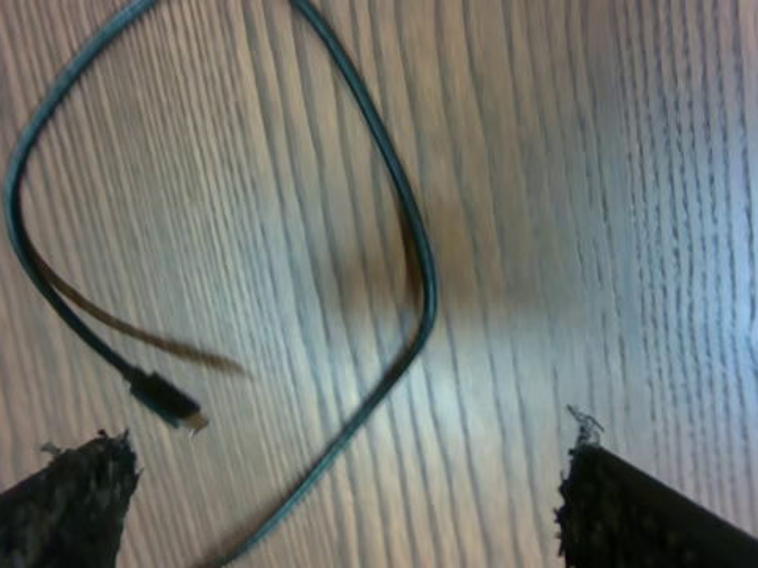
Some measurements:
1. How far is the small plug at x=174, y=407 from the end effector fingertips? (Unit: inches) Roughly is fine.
roughly 5 in
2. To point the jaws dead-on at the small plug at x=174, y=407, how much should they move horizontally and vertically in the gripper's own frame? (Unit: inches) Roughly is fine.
left 3 in, then down 2 in
